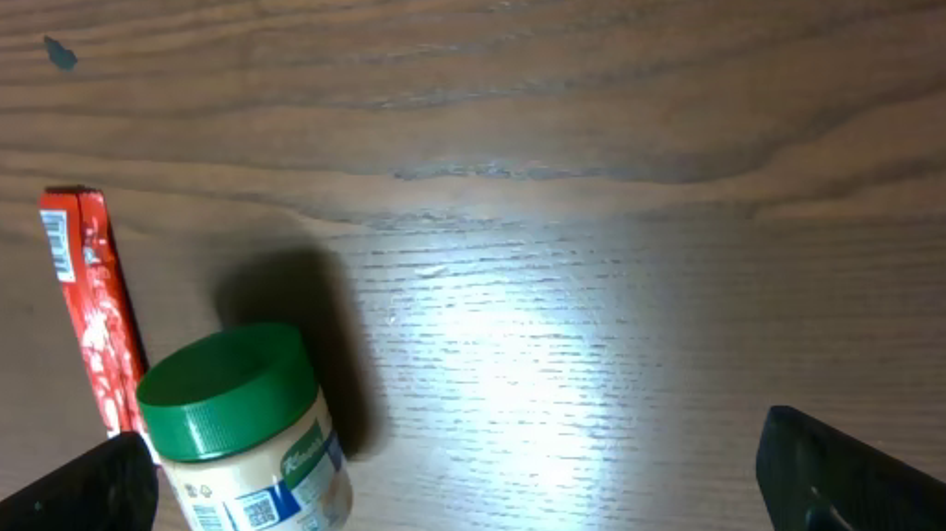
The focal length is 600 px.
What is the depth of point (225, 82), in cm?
22.9
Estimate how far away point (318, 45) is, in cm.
21.4
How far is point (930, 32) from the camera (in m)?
0.167
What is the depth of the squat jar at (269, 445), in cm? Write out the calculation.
True span ≈ 6.1 cm
Edge pixels: (172, 485), (330, 420)
Span in pixels = √((330 − 172)² + (485 − 420)²) = 171 px
Depth = focal length × true span / span in pixels = 600 × 6.1 / 171 = 21.4 cm
